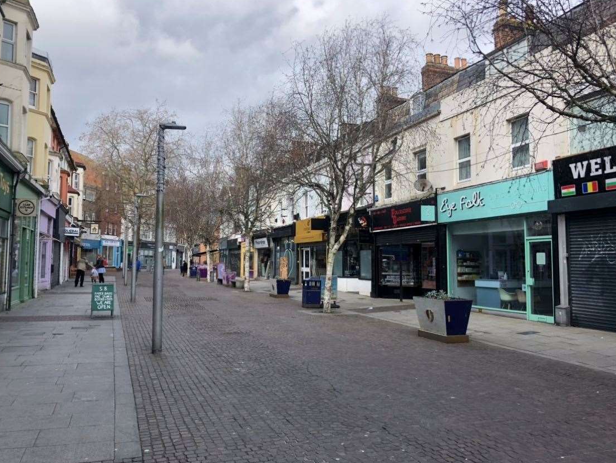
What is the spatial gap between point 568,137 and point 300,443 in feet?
36.7

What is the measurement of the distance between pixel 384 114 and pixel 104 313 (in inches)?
410

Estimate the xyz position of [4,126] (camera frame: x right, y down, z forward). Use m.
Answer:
(-9.56, -3.31, 15.66)

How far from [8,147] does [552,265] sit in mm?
15129

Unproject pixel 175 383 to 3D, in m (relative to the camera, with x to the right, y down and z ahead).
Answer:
(-1.82, 2.08, 6.83)

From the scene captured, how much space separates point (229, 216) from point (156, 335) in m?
20.8

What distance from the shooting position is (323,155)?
1661 centimetres

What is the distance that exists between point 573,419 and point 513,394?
100 centimetres

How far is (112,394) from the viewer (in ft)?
20.0

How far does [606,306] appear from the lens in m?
11.6

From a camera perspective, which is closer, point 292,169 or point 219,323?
point 219,323

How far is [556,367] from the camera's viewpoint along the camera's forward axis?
8151mm

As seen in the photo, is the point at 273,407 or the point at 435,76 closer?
the point at 273,407

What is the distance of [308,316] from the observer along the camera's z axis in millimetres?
15113

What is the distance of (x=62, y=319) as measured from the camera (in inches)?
523

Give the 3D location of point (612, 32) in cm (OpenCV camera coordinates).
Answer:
(505, -330, 825)

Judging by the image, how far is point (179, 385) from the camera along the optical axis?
668cm

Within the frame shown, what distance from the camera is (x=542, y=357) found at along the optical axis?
8932 millimetres

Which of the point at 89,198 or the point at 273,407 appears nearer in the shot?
the point at 273,407

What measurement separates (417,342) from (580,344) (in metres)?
3.22

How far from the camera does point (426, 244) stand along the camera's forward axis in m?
19.2

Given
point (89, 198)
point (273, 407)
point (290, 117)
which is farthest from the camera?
point (89, 198)

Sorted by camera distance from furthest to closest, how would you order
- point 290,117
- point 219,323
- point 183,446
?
1. point 290,117
2. point 219,323
3. point 183,446
